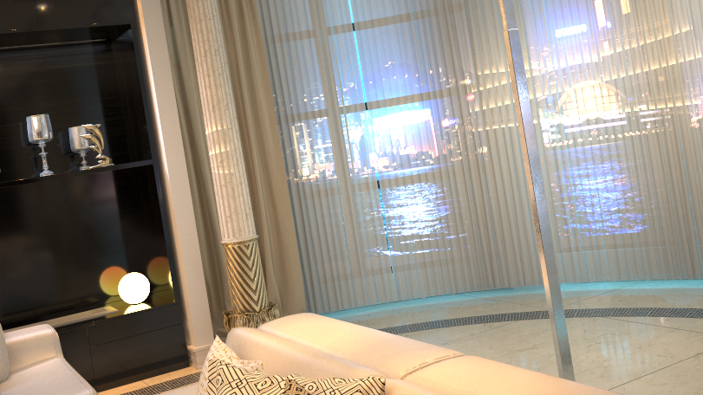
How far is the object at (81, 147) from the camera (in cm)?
527.6
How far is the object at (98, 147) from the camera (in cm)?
507.2
